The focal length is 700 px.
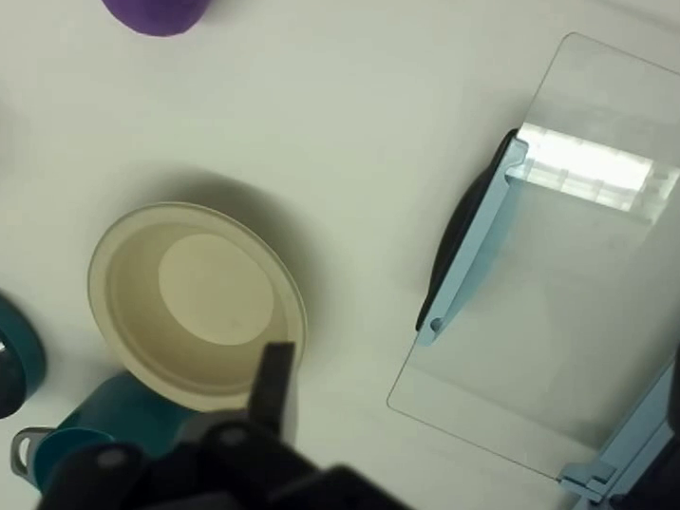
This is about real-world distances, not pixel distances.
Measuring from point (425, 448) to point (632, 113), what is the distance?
0.897 feet

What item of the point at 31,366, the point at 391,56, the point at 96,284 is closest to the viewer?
the point at 391,56

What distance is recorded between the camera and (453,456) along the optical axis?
0.507 metres

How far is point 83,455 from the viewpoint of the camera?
10.7cm

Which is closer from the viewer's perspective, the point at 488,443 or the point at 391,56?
the point at 391,56

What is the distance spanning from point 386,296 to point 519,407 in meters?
0.121

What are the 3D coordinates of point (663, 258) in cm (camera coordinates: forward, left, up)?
(40.4, -18.8, -0.2)

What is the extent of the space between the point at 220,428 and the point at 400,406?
0.398m

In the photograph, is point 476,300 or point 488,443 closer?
point 476,300

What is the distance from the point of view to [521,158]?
346 millimetres

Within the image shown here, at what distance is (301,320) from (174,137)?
145 mm

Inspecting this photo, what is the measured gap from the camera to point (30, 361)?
0.556 meters

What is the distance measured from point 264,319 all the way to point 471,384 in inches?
5.96

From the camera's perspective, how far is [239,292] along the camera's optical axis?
491 mm

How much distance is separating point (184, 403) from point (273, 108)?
21.8 centimetres

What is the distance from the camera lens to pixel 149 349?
0.504 metres

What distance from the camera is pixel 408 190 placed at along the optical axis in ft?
1.406

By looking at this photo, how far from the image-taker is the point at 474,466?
0.505 m

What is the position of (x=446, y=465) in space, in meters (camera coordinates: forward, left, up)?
(0.512, -0.079, -0.157)

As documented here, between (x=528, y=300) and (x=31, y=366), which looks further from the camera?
(x=31, y=366)

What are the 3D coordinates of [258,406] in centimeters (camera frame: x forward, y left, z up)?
(12.7, 1.5, -2.8)

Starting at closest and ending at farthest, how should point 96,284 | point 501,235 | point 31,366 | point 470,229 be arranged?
point 470,229 < point 501,235 < point 96,284 < point 31,366

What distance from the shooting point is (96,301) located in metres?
0.486
